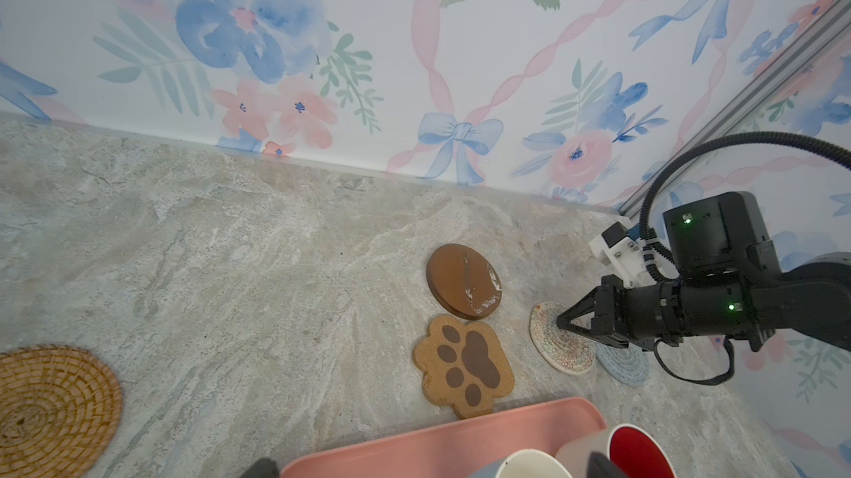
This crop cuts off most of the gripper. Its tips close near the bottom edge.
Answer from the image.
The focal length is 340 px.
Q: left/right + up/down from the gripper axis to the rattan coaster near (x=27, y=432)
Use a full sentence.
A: The in-plane displacement from the gripper axis to the rattan coaster near (x=27, y=432) amounts to 0.268 meters left and 0.101 meters down.
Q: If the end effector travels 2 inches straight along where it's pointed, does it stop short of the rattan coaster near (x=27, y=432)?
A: yep
